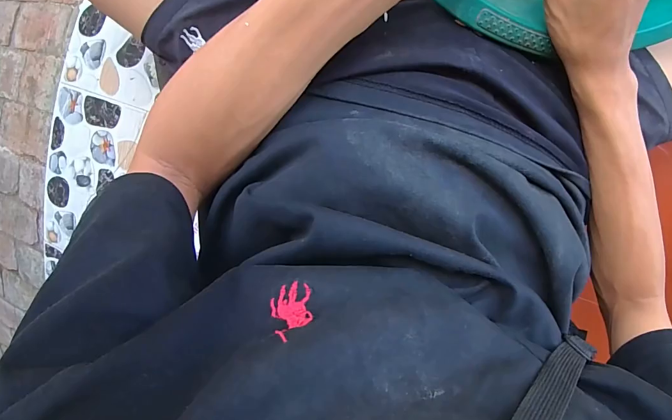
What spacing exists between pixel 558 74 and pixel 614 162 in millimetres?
82

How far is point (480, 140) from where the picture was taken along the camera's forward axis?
0.23m

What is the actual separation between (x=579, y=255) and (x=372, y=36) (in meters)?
0.21

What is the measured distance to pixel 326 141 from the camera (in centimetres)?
22.7

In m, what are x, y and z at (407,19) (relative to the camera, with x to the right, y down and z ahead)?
(0.043, -0.134, 0.250)

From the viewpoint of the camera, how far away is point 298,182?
0.23 meters

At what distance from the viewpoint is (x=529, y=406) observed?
155mm

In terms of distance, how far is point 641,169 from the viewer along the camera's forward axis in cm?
23.3

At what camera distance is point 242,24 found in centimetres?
21.4

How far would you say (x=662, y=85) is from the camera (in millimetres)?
248

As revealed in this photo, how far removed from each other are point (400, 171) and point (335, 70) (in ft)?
0.30

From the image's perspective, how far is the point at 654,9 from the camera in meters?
0.21

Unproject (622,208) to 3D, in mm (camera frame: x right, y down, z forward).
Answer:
(219, -5, 246)

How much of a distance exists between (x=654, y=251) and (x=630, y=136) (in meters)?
0.11

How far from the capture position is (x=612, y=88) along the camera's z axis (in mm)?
211

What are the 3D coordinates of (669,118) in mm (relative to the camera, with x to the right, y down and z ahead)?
(297, -96, 258)
